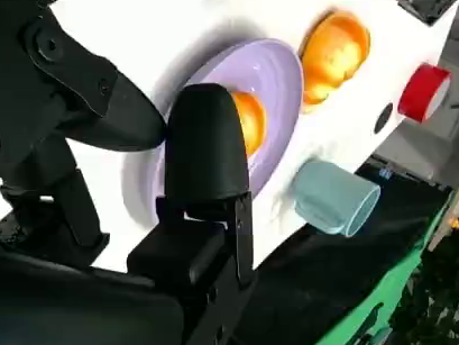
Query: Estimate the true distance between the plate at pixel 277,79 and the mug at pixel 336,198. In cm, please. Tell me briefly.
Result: Close to 21.2cm.
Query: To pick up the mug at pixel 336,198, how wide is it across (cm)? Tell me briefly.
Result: Around 11.5cm across.
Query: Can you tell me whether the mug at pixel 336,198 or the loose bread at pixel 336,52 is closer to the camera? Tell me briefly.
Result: The loose bread, it seems.
